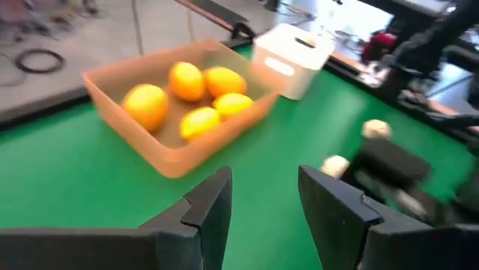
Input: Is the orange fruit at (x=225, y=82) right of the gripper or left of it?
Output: Should be left.
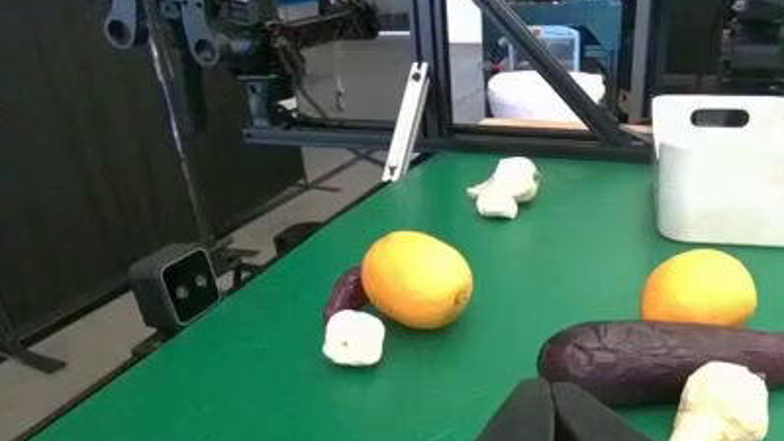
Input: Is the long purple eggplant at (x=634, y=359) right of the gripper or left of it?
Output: Should be right.
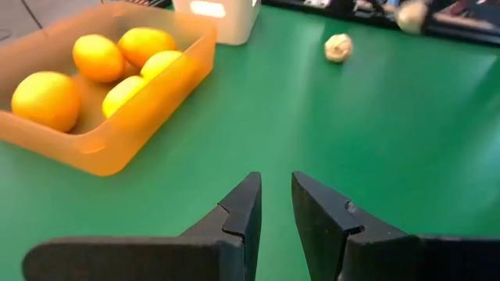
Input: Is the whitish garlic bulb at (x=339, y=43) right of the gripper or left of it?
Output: Should be right.
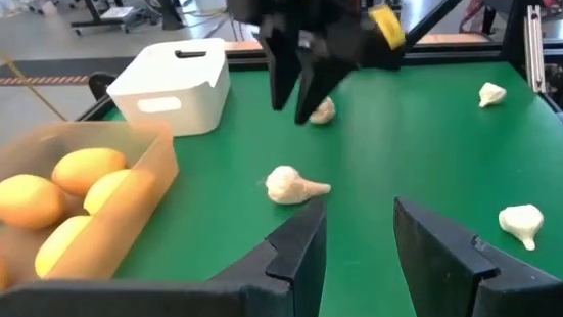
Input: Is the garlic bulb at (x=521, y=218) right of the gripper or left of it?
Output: Should be right.
